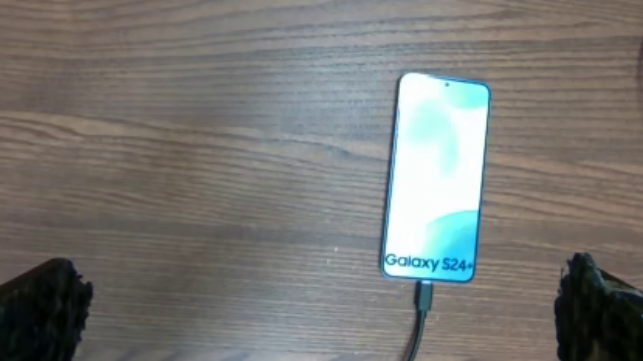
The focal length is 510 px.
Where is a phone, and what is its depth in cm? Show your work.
Position in the image: (442, 103)
Opposite edges: (427, 279), (446, 78)
Apparent size = √((446 - 427)² + (279 - 78)²) = 202 px
Physical size ≈ 15.8 cm
Depth = focal length · physical size / apparent size = 510 · 15.8 / 202 = 39.9 cm
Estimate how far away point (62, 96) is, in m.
0.37
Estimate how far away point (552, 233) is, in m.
0.42
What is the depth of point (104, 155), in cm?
36.9
